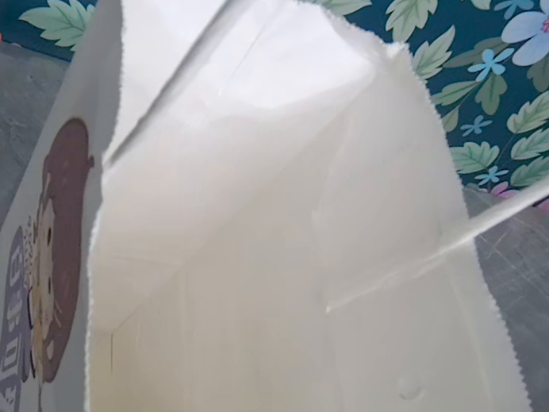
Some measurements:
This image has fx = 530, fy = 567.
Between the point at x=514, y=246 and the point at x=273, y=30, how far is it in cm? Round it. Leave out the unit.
64
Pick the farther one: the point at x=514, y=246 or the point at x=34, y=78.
point at x=514, y=246
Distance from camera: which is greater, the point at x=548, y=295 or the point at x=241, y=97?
point at x=548, y=295
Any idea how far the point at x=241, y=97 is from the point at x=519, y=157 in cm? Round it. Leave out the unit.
65
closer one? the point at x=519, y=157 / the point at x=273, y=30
point at x=273, y=30
